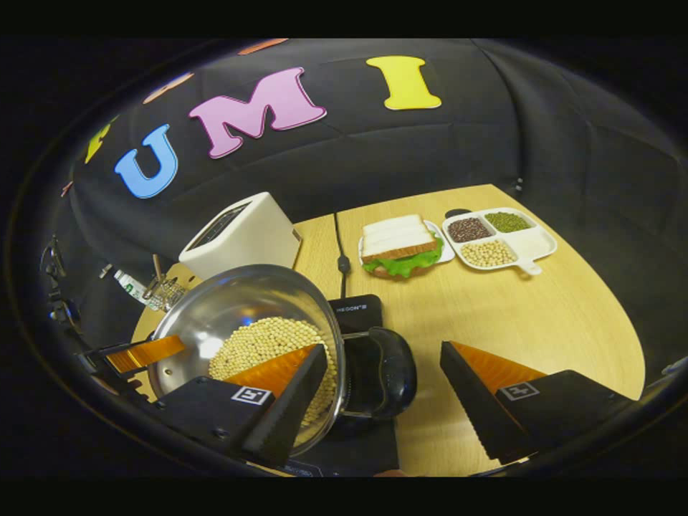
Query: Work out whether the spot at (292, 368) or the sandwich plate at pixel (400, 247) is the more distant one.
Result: the sandwich plate at pixel (400, 247)
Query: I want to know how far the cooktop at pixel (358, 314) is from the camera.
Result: 20 centimeters
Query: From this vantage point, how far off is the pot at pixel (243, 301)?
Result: 23 centimeters
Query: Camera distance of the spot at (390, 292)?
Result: 25 centimeters
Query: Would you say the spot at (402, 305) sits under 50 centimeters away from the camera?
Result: yep
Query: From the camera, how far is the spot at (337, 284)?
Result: 29 centimeters
